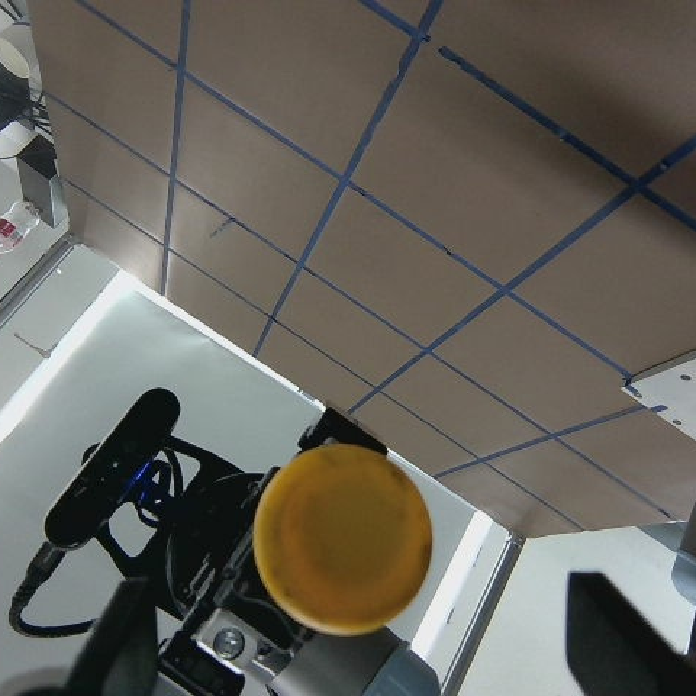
Q1. will need to grip the yellow button seen at 341,528, how wide is it
Give it in cm. Format: JSON
A1. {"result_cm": 5.1}

